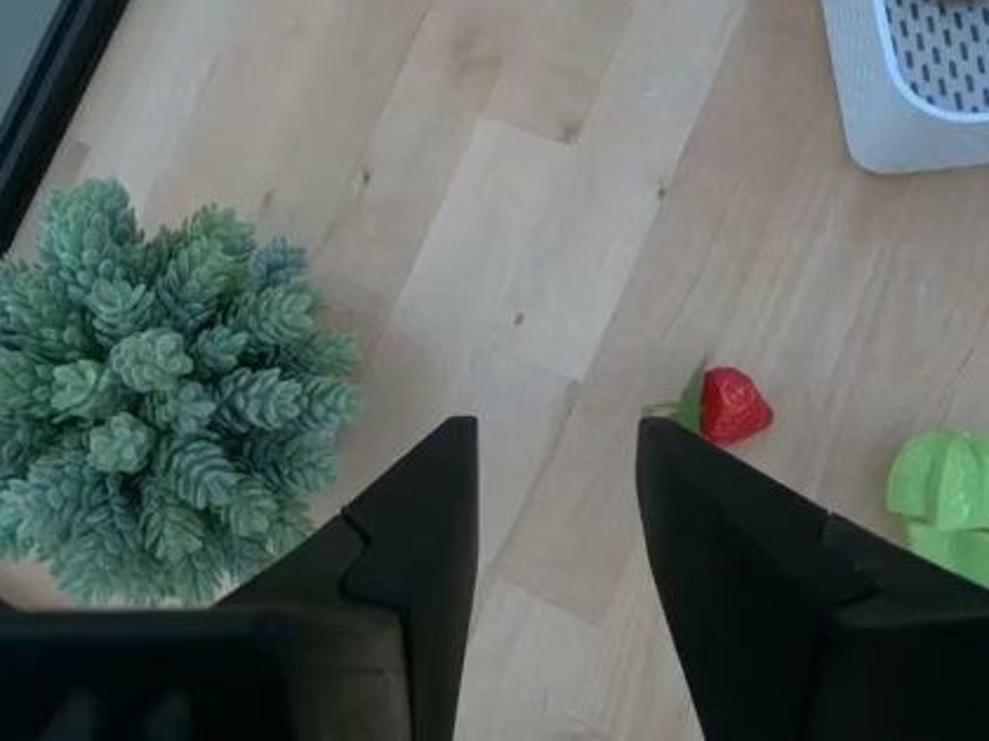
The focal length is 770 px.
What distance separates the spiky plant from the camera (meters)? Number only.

0.226

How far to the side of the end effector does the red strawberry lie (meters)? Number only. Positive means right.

0.084

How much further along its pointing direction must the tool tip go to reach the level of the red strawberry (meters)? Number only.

0.173

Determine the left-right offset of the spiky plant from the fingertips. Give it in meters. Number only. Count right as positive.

-0.113

